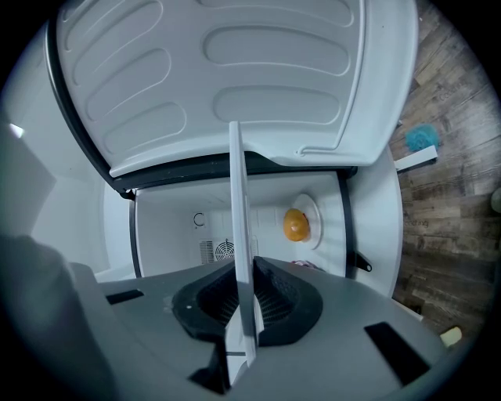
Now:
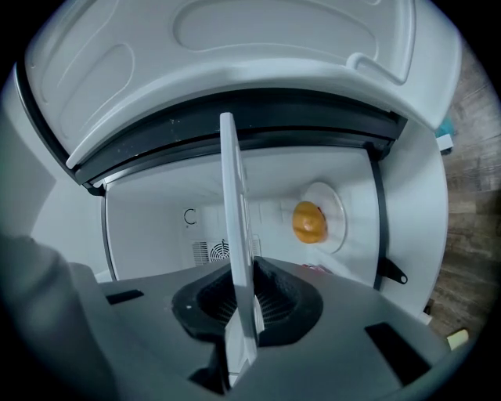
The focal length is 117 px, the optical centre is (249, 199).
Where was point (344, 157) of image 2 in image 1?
[319, 178]
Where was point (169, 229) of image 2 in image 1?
[181, 229]
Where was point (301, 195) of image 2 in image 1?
[292, 203]
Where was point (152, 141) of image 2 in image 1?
[196, 170]
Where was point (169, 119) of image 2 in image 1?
[210, 161]
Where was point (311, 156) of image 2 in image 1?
[294, 178]
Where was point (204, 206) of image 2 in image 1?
[212, 211]
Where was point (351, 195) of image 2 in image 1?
[326, 204]
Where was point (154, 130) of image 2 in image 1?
[199, 165]
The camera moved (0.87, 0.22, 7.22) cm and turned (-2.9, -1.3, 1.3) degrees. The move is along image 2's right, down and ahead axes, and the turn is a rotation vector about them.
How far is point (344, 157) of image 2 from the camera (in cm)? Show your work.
Same point in image 1: (319, 178)
Lens distortion: too large to triangulate
Depth: about 13.0 cm
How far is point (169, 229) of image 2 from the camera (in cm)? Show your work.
Same point in image 1: (181, 229)
Lens distortion: too large to triangulate
Depth: about 28.0 cm
